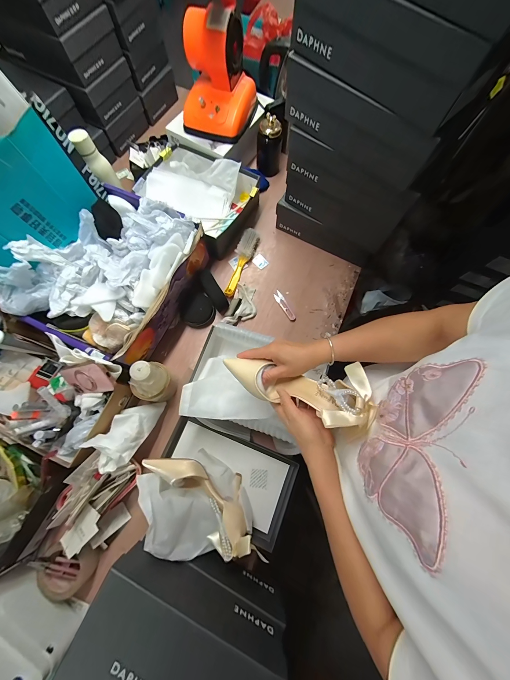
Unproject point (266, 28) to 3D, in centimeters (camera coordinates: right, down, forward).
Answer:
(3.7, -96.8, 75.3)

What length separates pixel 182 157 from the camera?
0.756 meters

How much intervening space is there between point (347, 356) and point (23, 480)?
2.266 feet

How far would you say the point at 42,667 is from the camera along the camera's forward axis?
1.328ft

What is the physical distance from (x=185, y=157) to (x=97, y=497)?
36.47 inches

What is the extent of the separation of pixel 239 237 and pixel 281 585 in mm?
1357

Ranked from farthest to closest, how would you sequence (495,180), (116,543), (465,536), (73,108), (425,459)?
(495,180), (73,108), (116,543), (425,459), (465,536)

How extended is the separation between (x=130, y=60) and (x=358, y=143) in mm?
806

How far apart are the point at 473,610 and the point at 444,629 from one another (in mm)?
32

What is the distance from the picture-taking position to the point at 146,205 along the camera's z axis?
56.6 cm

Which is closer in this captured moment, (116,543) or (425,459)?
(425,459)

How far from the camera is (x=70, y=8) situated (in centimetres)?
57.4

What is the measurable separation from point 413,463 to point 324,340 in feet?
0.759

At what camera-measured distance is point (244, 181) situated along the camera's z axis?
29.44 inches

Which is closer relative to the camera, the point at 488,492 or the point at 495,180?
the point at 488,492

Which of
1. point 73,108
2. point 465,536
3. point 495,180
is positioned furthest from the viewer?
point 495,180

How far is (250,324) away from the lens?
2.243 ft

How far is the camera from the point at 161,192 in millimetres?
739

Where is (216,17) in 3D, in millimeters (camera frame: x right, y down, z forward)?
(-88, -738, 553)

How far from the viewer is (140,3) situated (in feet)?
2.216

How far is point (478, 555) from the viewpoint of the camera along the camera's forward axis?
0.557 ft

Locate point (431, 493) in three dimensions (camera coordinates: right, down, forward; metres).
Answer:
(0.152, 0.132, 0.209)
